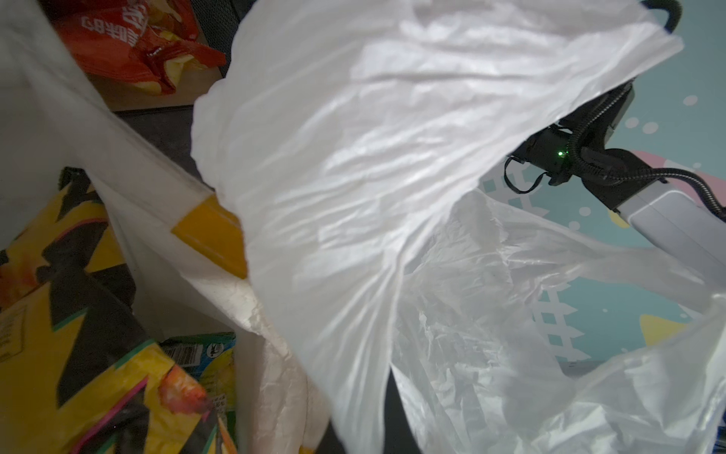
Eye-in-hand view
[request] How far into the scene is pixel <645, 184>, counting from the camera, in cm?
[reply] 30.0
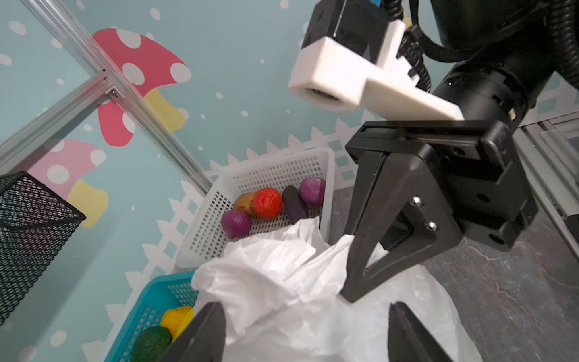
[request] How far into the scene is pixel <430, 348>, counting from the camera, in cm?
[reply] 7.1
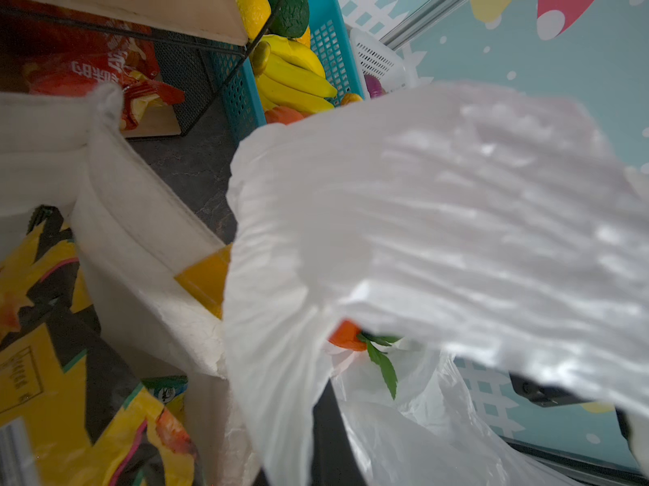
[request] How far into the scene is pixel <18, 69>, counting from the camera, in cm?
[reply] 17.4
